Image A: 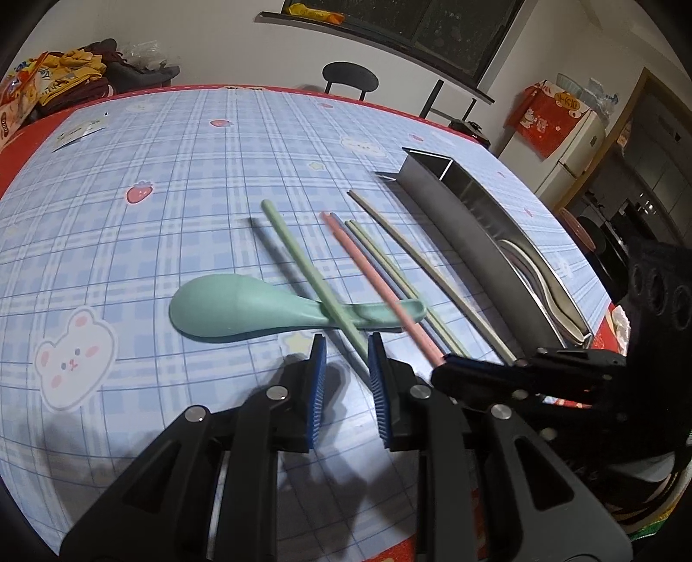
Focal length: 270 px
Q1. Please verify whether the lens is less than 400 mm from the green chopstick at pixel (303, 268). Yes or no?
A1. yes

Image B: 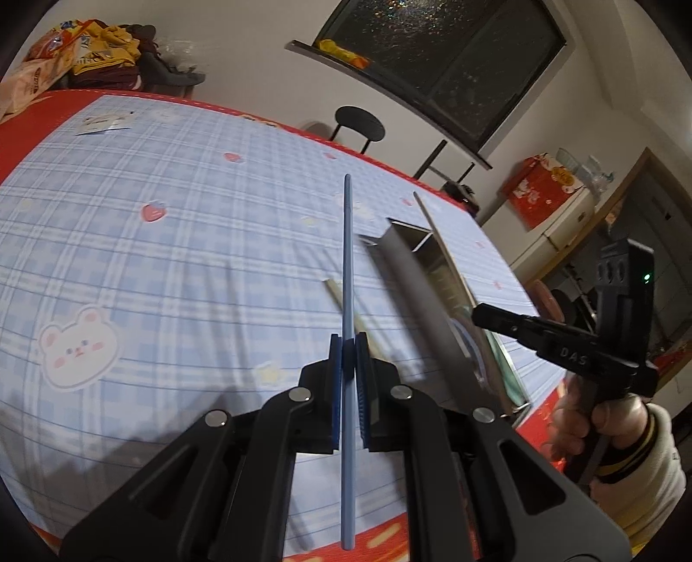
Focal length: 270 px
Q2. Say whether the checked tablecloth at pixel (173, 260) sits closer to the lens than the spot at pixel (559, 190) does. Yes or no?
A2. yes

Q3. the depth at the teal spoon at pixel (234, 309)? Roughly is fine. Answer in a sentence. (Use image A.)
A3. I'd say 118 mm.

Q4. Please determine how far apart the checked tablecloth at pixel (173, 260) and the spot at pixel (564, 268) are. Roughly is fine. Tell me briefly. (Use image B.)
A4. roughly 3900 mm

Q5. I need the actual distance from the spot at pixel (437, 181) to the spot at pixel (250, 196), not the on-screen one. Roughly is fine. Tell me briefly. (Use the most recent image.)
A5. roughly 1667 mm

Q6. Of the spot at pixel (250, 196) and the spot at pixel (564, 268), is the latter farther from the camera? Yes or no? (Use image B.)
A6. yes

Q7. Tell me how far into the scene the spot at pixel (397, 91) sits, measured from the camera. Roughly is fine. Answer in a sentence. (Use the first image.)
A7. The depth is 1183 mm.

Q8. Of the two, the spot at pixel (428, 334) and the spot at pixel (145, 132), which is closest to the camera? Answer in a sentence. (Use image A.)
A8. The spot at pixel (428, 334) is the nearer one.

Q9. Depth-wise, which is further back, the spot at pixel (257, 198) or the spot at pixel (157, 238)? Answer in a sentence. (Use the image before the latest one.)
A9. The spot at pixel (257, 198) is further.

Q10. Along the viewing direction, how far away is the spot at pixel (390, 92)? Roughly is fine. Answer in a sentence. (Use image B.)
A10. It's about 1103 mm away.

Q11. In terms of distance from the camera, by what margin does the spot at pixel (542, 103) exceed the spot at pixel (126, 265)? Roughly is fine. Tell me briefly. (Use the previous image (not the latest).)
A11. Close to 1063 mm.

